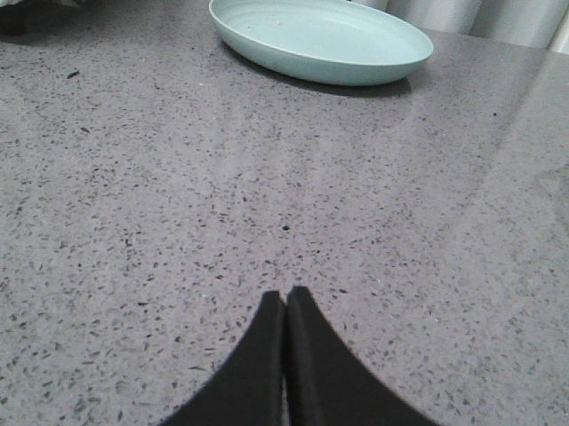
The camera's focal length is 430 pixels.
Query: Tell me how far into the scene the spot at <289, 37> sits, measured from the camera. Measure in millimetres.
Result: Around 427 mm
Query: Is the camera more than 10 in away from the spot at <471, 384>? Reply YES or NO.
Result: NO
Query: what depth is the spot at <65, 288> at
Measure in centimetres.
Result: Around 16.4 cm
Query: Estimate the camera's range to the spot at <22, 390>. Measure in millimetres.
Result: Around 133 mm
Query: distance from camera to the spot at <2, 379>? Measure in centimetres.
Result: Around 13.4 cm
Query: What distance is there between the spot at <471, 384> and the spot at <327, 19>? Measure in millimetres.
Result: Around 417 mm
